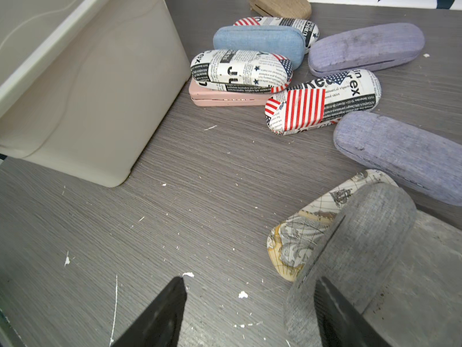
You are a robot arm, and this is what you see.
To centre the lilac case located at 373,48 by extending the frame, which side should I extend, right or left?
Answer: right
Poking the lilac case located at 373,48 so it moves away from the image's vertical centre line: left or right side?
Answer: left
